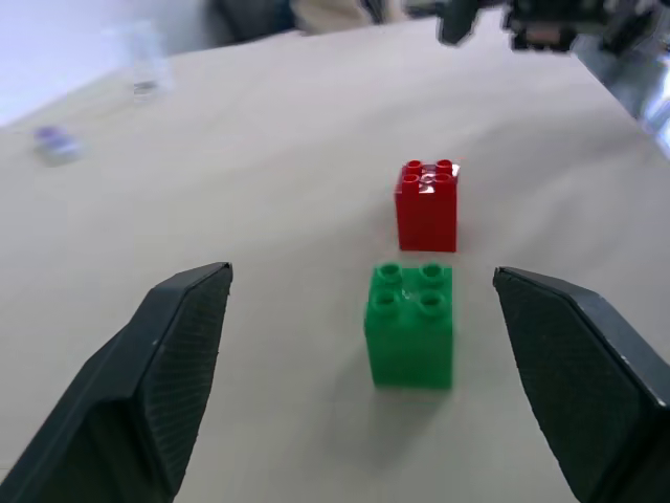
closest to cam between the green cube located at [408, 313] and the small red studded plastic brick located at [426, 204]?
the green cube
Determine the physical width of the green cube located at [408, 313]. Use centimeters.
3.1 cm
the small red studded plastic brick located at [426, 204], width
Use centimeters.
3.3 cm
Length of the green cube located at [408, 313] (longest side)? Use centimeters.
4.8 cm
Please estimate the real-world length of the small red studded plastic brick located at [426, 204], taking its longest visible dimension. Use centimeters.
5.0 cm
